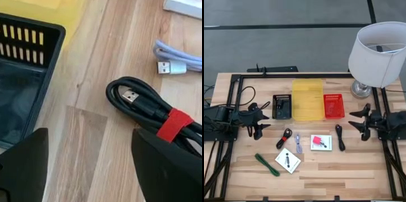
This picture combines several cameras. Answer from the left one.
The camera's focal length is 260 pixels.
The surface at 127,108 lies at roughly 23.3 centimeters from the camera.
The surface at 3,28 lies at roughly 22.0 centimeters from the camera.
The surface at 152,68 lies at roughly 27.6 centimeters from the camera.
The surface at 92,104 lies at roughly 24.7 centimeters from the camera.
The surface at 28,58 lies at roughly 24.4 centimeters from the camera.
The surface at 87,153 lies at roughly 22.6 centimeters from the camera.
